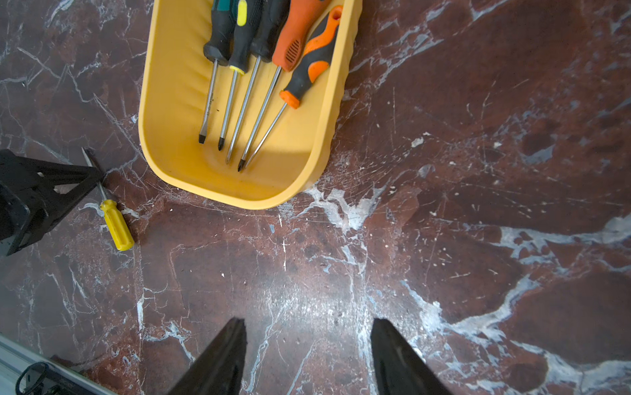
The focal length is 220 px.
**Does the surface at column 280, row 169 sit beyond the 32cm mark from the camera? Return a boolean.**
False

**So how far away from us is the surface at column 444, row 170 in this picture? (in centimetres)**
17.8cm

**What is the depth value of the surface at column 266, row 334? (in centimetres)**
22.5cm

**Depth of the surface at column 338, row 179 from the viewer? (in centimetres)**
20.2cm

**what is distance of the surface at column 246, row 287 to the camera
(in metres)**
0.231m

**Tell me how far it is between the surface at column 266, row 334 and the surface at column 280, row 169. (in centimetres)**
15.5cm

